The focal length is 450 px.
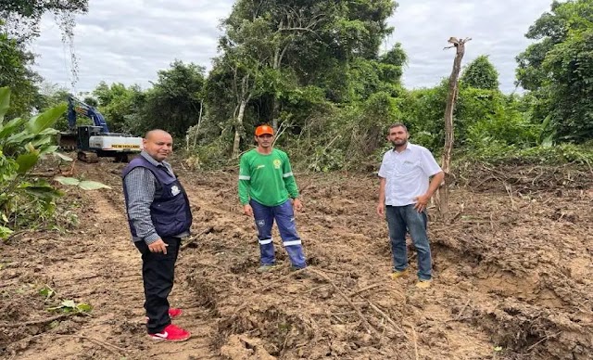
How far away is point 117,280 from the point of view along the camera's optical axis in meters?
4.89

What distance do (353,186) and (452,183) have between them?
227cm

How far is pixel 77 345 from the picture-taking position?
129 inches

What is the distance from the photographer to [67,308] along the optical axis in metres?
3.98

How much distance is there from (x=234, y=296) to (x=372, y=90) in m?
23.1

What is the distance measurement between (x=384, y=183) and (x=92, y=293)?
3154 millimetres

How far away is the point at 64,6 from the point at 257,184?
15.4 metres

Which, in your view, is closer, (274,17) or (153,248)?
(153,248)

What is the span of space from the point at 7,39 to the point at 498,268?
13767mm

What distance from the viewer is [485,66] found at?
792 inches

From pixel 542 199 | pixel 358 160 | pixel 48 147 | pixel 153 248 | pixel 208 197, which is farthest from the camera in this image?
pixel 358 160

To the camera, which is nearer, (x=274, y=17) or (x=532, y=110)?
(x=532, y=110)

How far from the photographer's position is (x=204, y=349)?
326 centimetres

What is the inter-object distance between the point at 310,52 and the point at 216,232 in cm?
1335

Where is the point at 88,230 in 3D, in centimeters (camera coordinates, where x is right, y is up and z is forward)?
(-338, -82, 728)

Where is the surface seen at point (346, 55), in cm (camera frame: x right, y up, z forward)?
(211, 531, 1908)

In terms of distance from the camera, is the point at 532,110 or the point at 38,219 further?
the point at 532,110

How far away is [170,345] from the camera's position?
3.30m

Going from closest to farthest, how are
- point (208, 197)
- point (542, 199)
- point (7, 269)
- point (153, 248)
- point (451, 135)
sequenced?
point (153, 248) < point (7, 269) < point (451, 135) < point (542, 199) < point (208, 197)

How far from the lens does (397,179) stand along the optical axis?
4383 mm

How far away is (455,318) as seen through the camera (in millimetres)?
3621

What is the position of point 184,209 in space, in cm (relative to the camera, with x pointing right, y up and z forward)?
(-85, -22, 339)

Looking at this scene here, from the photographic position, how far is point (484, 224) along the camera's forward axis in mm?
6383
